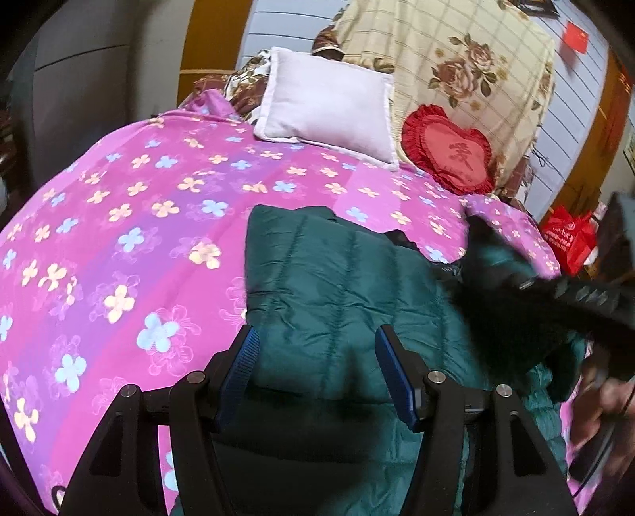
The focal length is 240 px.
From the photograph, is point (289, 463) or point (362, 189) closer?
point (289, 463)

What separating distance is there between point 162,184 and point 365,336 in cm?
36.5

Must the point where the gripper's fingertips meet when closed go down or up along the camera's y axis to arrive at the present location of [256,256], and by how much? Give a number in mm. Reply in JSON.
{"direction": "up", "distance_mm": 43}

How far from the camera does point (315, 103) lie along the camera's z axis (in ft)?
1.790

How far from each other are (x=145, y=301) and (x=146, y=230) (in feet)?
0.360

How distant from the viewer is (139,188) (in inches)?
11.68

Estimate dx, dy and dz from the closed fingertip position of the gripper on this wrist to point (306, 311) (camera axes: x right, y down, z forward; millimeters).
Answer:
(-8, -3, 42)

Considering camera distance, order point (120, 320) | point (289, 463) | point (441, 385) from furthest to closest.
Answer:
point (120, 320) → point (289, 463) → point (441, 385)

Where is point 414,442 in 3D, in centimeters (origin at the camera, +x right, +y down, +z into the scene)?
(7.3, 13.1, 13.7)

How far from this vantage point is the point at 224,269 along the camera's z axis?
0.243m

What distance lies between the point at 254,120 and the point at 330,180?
408 millimetres

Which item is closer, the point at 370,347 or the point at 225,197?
the point at 370,347

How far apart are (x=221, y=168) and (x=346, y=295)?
34.0 cm

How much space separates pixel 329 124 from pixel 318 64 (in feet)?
0.816

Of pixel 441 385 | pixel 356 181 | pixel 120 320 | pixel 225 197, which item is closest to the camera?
pixel 441 385

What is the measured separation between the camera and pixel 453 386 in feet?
0.221

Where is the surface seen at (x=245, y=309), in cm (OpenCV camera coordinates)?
(-6.8, 4.0, 21.8)

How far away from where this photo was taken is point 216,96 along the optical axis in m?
0.552

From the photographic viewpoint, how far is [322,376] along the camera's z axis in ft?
0.486

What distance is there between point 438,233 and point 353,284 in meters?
0.318

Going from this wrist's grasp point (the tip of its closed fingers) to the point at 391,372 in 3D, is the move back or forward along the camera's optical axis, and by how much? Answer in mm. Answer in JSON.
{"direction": "back", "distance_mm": 40}

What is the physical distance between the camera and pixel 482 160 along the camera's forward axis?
78.6 centimetres

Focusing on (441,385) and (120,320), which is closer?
(441,385)

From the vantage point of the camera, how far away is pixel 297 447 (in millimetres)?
121

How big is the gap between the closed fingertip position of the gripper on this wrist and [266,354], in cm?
4.6

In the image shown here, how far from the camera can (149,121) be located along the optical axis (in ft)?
1.295

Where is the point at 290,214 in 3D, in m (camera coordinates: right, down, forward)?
(-0.026, -0.050, 0.231)
